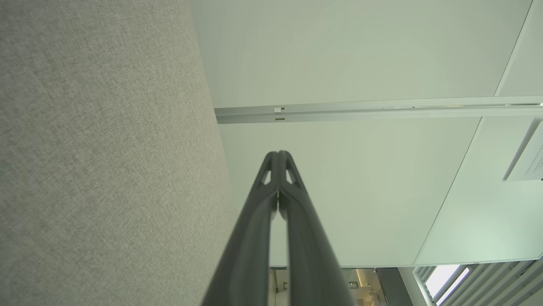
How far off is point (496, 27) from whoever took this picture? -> It's roughly 55.0 centimeters from the lens.
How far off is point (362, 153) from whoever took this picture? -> It's roughly 79.7 centimeters from the lens.
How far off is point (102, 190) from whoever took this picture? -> It's roughly 15.7 centimeters from the lens.
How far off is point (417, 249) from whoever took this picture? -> It's roughly 106.7 centimeters from the lens.
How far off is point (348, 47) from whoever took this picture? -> It's roughly 61.0 centimeters from the lens.
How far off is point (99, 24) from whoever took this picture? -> It's roughly 15.5 centimeters from the lens.
